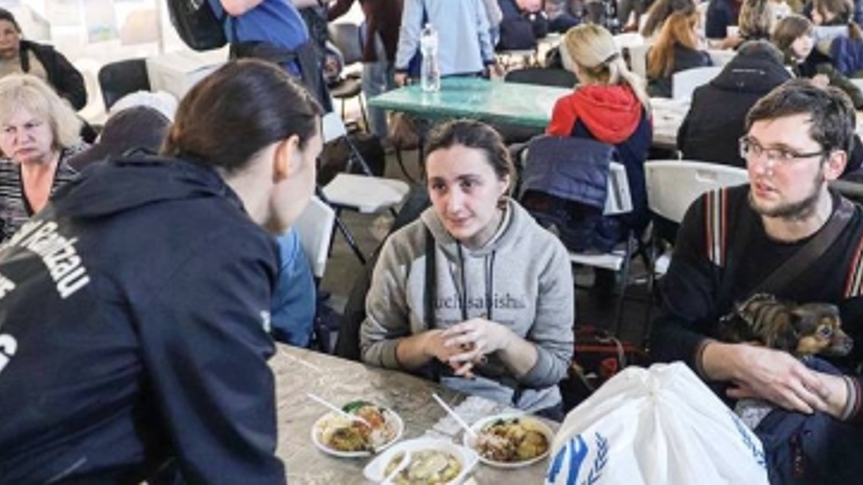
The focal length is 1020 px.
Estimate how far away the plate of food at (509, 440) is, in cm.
171.2
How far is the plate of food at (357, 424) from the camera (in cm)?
174.0
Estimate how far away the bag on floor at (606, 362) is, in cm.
258.6
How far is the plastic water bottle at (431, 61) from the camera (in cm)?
535.2
